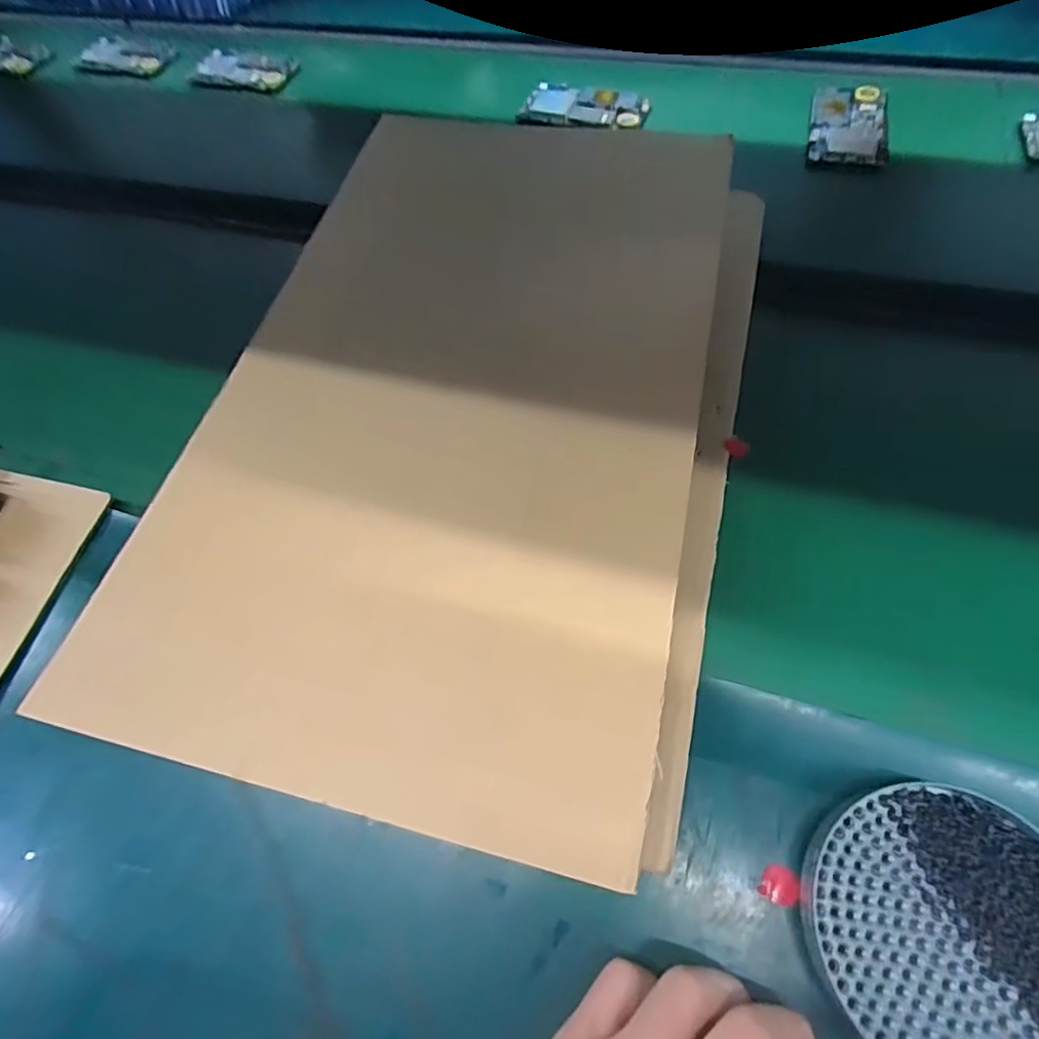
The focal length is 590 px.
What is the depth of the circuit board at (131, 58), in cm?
69.7
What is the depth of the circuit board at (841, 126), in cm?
54.5
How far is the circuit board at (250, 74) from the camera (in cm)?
65.9
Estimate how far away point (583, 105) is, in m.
0.582
